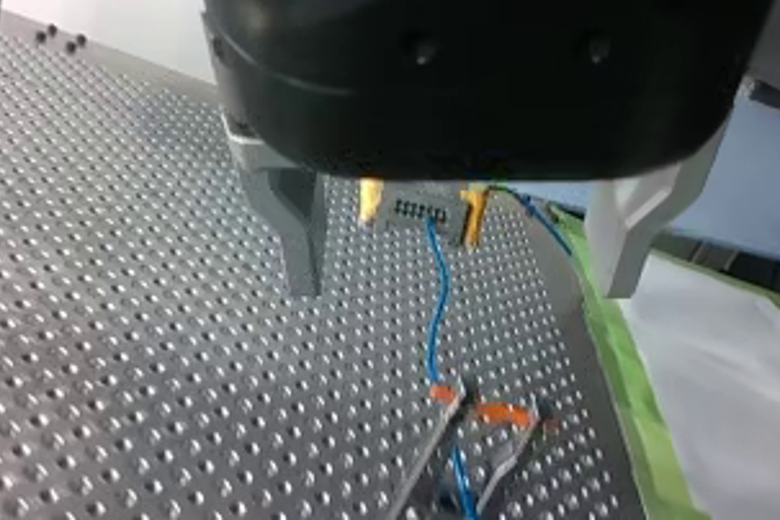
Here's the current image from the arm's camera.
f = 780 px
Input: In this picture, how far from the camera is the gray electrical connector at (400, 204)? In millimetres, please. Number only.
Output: 397
